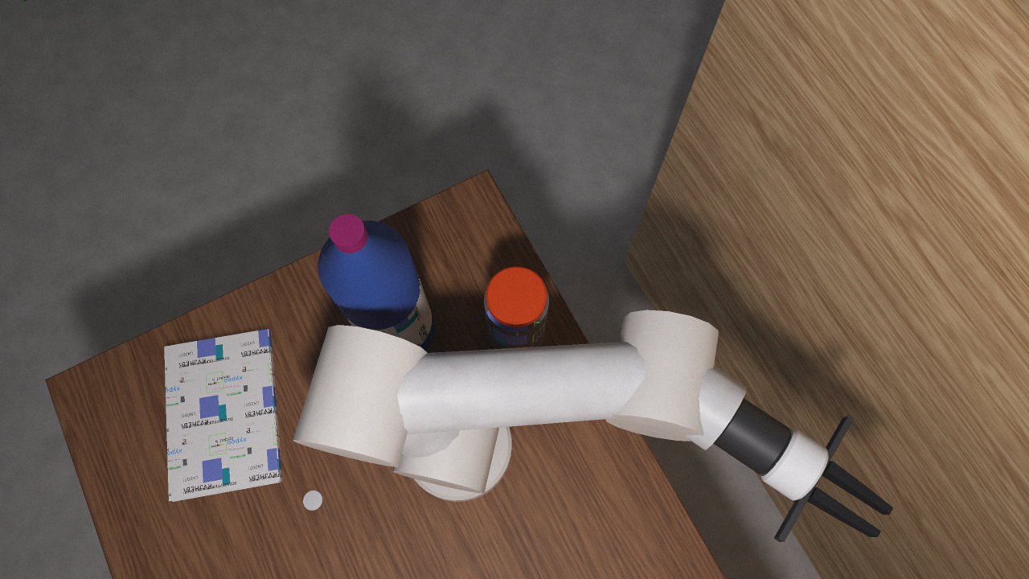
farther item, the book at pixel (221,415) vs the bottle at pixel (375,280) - the book
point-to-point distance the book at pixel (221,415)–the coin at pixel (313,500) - 15.0 centimetres
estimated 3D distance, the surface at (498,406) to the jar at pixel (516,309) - 14.8 centimetres
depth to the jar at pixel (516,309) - 78.4 centimetres
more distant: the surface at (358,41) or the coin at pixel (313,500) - the surface at (358,41)
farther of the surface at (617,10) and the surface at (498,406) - the surface at (617,10)
